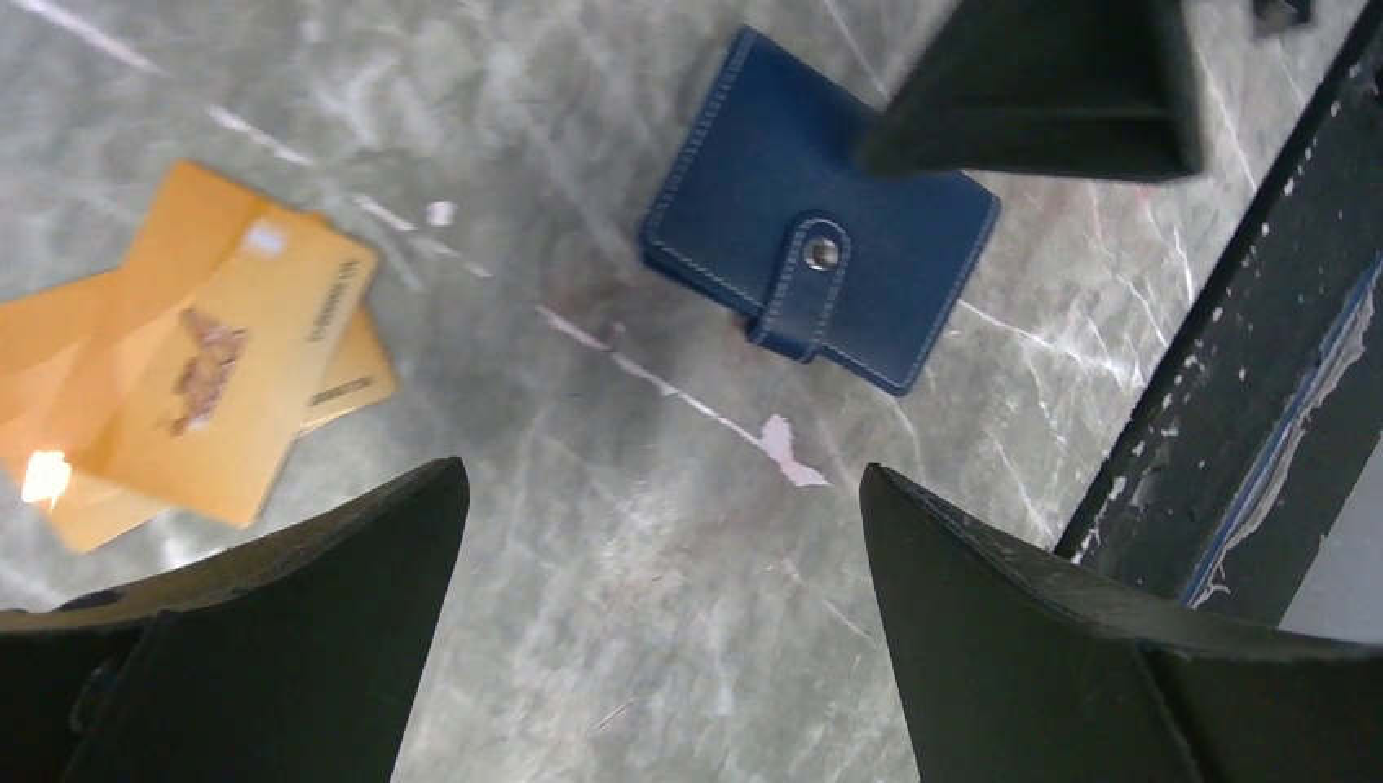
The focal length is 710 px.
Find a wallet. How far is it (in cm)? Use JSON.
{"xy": [832, 252], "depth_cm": 21.7}
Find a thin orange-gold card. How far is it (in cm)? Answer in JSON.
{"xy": [194, 439], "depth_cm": 19.0}
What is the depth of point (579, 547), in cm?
22.5
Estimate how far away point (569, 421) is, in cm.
21.9
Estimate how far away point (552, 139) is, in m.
0.21
